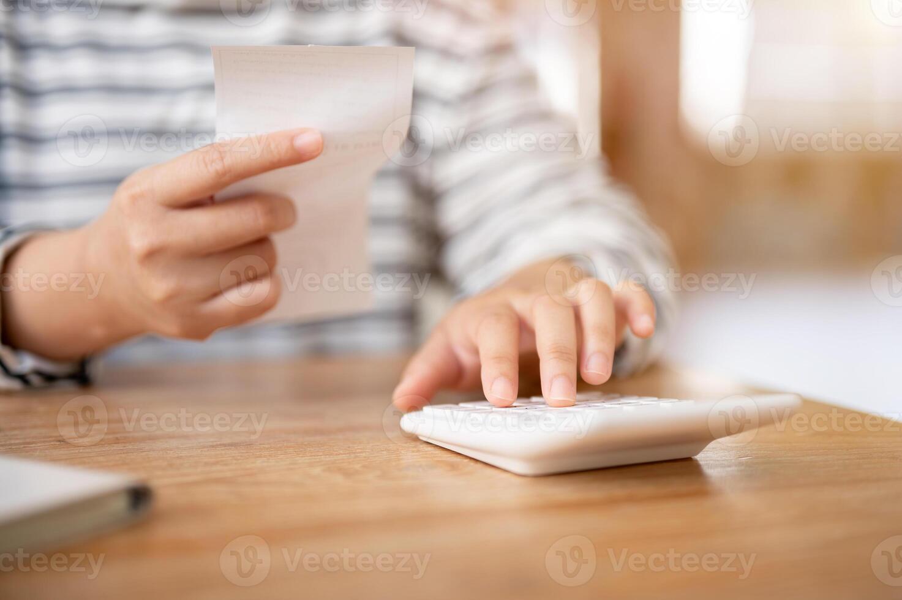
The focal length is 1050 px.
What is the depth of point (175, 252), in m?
0.532
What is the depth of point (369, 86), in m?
0.471
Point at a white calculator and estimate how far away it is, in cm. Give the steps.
Pixel: (595, 428)
Endpoints: (406, 430), (790, 414)
Size in pixels = sqrt((790 - 406)**2 + (430 - 414)**2) = 384 px
Actual size ~ 14.5 cm
Distance = focal length * actual size / size in pixels = 1050 * 14.5 / 384 = 39.6 cm
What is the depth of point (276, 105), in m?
0.470
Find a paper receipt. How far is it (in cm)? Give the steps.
Pixel: (328, 179)
Endpoints: (312, 46), (328, 314)
Size in pixels = sqrt((328 - 312)**2 + (314 - 46)**2) = 268 px
Actual size ~ 12.4 cm
Distance = focal length * actual size / size in pixels = 1050 * 12.4 / 268 = 48.6 cm
